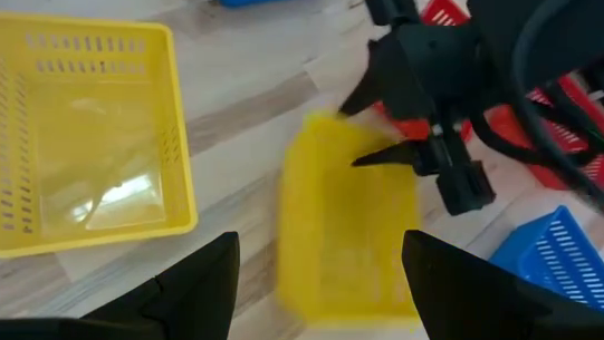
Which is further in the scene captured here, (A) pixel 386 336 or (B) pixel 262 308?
(A) pixel 386 336

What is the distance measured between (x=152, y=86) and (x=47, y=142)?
0.089 metres

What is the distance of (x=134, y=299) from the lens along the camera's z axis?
0.207 feet

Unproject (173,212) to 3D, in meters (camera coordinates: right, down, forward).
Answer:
(-0.096, 0.032, 0.264)

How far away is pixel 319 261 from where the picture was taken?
1.047ft

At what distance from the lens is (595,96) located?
0.597 meters

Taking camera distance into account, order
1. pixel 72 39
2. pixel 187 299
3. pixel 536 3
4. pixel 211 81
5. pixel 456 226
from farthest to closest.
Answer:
pixel 456 226, pixel 211 81, pixel 72 39, pixel 536 3, pixel 187 299

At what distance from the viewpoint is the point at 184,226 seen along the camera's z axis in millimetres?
232

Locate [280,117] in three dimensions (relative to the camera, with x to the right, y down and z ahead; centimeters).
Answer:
(-2.1, -5.0, 34.9)

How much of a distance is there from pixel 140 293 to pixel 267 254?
0.801 ft

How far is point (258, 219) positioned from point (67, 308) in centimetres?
15.3

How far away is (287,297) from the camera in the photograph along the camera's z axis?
0.935 feet

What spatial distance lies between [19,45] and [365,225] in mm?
306

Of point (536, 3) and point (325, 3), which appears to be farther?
point (325, 3)

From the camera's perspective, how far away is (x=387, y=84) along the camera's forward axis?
0.783ft

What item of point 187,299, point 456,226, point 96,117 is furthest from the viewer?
point 456,226

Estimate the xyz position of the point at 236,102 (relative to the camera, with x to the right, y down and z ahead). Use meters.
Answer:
(-0.061, -0.062, 0.333)

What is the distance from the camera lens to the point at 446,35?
225 millimetres

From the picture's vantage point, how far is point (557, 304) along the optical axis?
62 mm

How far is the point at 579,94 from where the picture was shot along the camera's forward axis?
0.486 meters

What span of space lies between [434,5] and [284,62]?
0.617 ft

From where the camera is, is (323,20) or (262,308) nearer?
(262,308)
